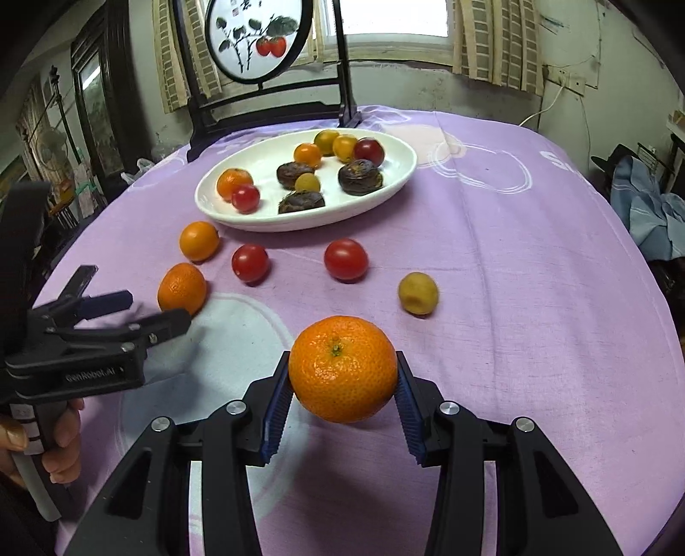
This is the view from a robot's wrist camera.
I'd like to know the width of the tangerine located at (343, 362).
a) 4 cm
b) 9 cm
a
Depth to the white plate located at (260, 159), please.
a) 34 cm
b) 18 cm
a
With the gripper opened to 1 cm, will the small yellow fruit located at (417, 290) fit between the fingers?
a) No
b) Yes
a
